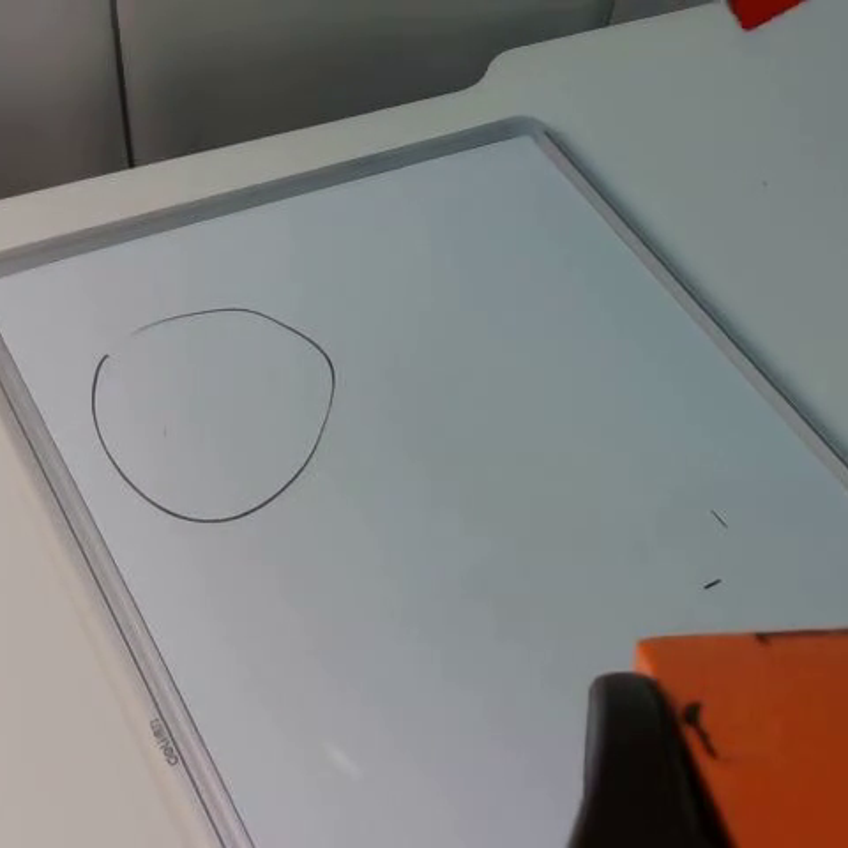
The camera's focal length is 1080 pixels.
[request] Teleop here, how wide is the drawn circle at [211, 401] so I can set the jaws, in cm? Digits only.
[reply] 11.8
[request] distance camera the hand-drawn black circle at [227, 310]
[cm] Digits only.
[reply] 60.4
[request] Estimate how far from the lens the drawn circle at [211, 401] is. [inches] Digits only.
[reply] 22.2
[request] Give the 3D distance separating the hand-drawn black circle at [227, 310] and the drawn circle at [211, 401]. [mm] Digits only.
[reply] 66
